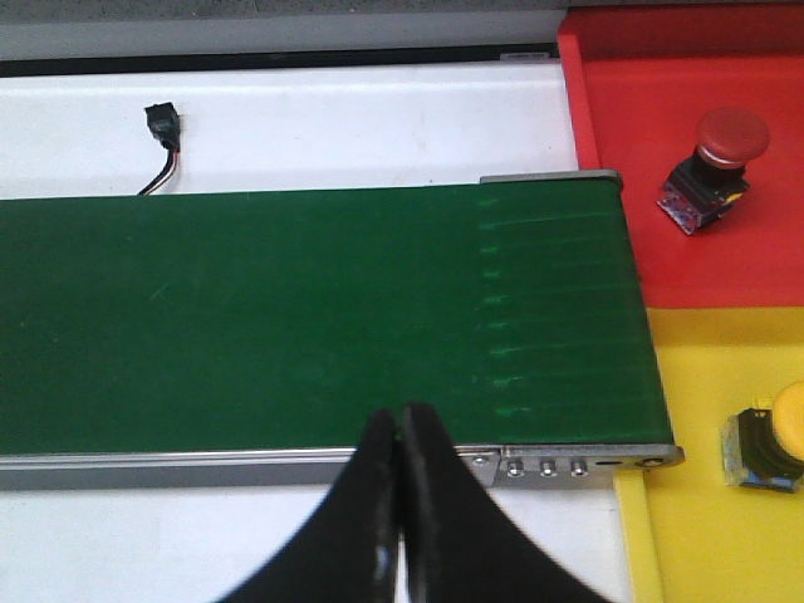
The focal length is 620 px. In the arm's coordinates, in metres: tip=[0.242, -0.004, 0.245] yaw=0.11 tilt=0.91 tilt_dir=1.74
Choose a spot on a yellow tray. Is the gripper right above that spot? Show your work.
Yellow tray: pixel (707, 539)
Where the gripper would land: (446, 574)
Gap right in the picture: about 0.130 m
Gap up in the picture: about 0.022 m
Picture right, in the arm's axes = (cos(yaw), sin(yaw)) = (cos(0.11), sin(0.11)) = (0.994, 0.110)
Picture up, in the arm's axes = (-sin(yaw), cos(yaw)) = (-0.110, 0.994)
Move = gap right * picture right + gap up * picture up = 0.130 * (0.994, 0.110) + 0.022 * (-0.110, 0.994) = (0.127, 0.036) m
Goal = tip + move = (0.242, -0.004) + (0.127, 0.036) = (0.369, 0.032) m
Length of the move = sqrt(0.127^2 + 0.036^2) = 0.132 m
Lined up (within 0.02 m)? 0.132 >= 0.02, so no
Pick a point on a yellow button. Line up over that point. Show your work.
Yellow button: pixel (788, 405)
Where the gripper would land: (446, 574)
Gap right in the picture: about 0.153 m
Gap up in the picture: about 0.064 m
Picture right, in the arm's axes = (cos(yaw), sin(yaw)) = (cos(0.11), sin(0.11)) = (0.994, 0.110)
Picture up, in the arm's axes = (-sin(yaw), cos(yaw)) = (-0.110, 0.994)
Move = gap right * picture right + gap up * picture up = 0.153 * (0.994, 0.110) + 0.064 * (-0.110, 0.994) = (0.145, 0.080) m
Goal = tip + move = (0.242, -0.004) + (0.145, 0.080) = (0.387, 0.076) m
Length of the move = sqrt(0.145^2 + 0.080^2) = 0.166 m
Already lined up (within 0.02 m)? 0.166 >= 0.02, so no
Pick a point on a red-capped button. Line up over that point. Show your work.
Red-capped button: pixel (733, 135)
Where the gripper would land: (446, 574)
Gap right in the picture: about 0.171 m
Gap up in the picture: about 0.217 m
Picture right, in the arm's axes = (cos(yaw), sin(yaw)) = (cos(0.11), sin(0.11)) = (0.994, 0.110)
Picture up, in the arm's axes = (-sin(yaw), cos(yaw)) = (-0.110, 0.994)
Move = gap right * picture right + gap up * picture up = 0.171 * (0.994, 0.110) + 0.217 * (-0.110, 0.994) = (0.146, 0.235) m
Goal = tip + move = (0.242, -0.004) + (0.146, 0.235) = (0.388, 0.231) m
Length of the move = sqrt(0.146^2 + 0.235^2) = 0.277 m
Already lined up (within 0.02 m)? 0.277 >= 0.02, so no
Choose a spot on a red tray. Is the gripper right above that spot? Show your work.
Red tray: pixel (646, 69)
Where the gripper would land: (446, 574)
Gap right in the picture: about 0.169 m
Gap up in the picture: about 0.355 m
Picture right, in the arm's axes = (cos(yaw), sin(yaw)) = (cos(0.11), sin(0.11)) = (0.994, 0.110)
Picture up, in the arm's axes = (-sin(yaw), cos(yaw)) = (-0.110, 0.994)
Move = gap right * picture right + gap up * picture up = 0.169 * (0.994, 0.110) + 0.355 * (-0.110, 0.994) = (0.129, 0.371) m
Goal = tip + move = (0.242, -0.004) + (0.129, 0.371) = (0.371, 0.367) m
Length of the move = sqrt(0.129^2 + 0.371^2) = 0.393 m
Lined up (within 0.02 m)? 0.393 >= 0.02, so no
